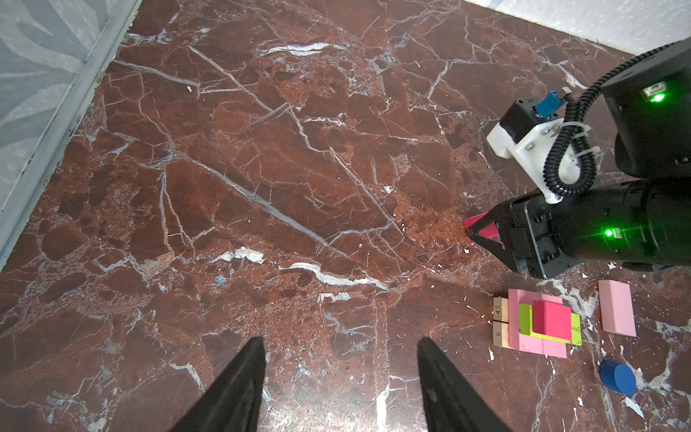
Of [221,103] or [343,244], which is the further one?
[221,103]

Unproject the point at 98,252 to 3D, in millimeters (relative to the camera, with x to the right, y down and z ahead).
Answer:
(-254, 36, 250)

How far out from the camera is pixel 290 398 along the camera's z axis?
243mm

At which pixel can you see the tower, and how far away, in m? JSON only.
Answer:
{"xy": [538, 323], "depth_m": 0.244}

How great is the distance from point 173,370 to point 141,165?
8.28 inches

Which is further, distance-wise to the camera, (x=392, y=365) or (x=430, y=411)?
(x=392, y=365)

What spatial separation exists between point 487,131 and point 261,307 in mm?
381

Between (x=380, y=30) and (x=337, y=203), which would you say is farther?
(x=380, y=30)

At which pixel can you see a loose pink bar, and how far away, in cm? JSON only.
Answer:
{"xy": [616, 308], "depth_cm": 30.5}

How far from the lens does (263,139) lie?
0.307 m

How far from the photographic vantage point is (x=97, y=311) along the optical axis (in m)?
0.238

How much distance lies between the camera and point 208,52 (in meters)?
0.327

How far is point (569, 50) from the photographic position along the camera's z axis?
0.434 metres

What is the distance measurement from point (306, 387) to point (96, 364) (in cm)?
19.8

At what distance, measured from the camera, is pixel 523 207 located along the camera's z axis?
20.7 cm

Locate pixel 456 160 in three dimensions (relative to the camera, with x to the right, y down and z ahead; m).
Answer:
(0.159, -0.073, 0.342)

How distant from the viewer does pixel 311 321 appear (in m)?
0.264

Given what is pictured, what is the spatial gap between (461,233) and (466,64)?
0.262 m

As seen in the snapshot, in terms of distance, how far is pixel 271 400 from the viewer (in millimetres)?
241
